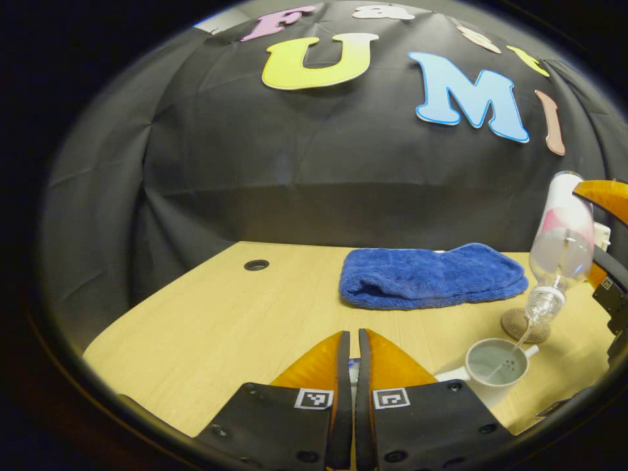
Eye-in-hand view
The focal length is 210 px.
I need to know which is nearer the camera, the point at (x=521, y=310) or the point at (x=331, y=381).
the point at (x=331, y=381)
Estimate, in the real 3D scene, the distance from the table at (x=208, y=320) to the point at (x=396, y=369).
29.0 centimetres
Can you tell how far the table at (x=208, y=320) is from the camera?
26.9 centimetres
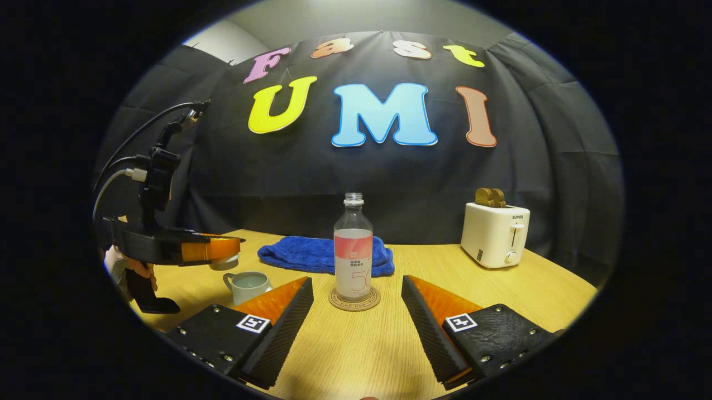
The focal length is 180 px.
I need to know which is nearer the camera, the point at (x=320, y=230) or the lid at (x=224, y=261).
the lid at (x=224, y=261)
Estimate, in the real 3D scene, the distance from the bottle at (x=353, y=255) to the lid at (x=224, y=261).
18.0 centimetres
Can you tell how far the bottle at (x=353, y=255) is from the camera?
22.6 centimetres
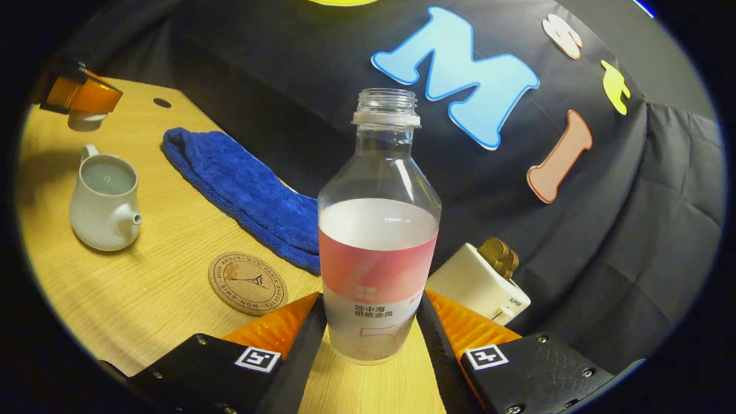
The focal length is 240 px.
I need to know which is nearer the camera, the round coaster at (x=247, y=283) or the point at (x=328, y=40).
the round coaster at (x=247, y=283)
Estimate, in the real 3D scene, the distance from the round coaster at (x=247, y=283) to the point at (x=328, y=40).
54.1 centimetres
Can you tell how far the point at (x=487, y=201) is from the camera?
48.6 centimetres
